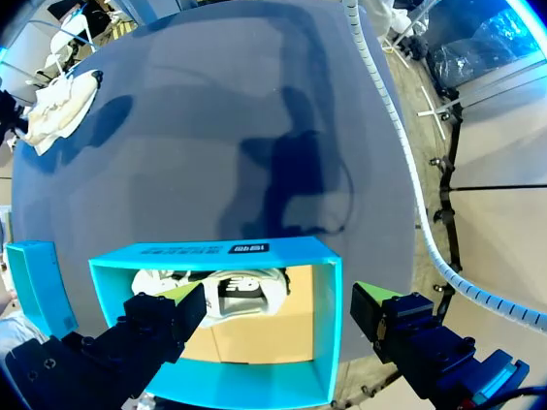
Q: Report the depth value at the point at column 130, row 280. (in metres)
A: Approx. 0.314 m.
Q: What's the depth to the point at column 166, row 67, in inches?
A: Approx. 13.8 in.
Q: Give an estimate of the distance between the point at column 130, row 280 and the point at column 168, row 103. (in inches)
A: Approx. 14.6 in.
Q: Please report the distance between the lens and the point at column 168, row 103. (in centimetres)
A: Approx. 35.3 cm.
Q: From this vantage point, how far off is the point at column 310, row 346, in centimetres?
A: Approx. 36.0 cm.
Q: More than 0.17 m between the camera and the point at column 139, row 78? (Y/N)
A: Y.
